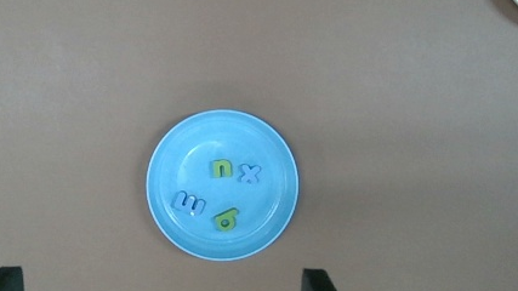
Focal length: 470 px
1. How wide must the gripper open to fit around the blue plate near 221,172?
I'd say 19.8cm.
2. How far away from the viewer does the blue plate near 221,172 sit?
Estimated at 63.6cm.
